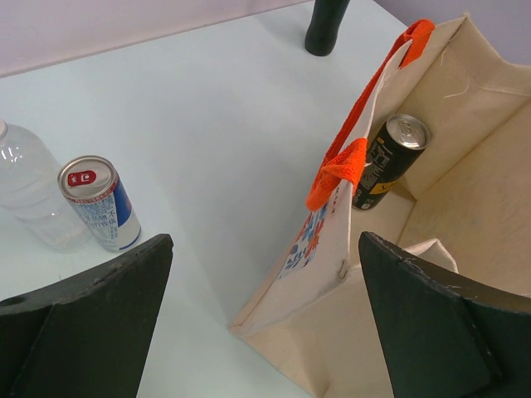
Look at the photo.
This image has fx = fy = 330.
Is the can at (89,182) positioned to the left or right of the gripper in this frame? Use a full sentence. The side of the gripper that the can at (89,182) is on is the left.
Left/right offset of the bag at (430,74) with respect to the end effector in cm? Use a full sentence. Relative to the jaws, the side-to-side position of the bag is 18.4 cm right.
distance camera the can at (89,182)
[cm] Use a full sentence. Judging by eye, the can at (89,182) is 30.6 cm from the camera.
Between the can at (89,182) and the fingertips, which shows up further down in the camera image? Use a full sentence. The fingertips are further down in the camera image.
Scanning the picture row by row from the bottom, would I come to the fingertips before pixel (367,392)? No.
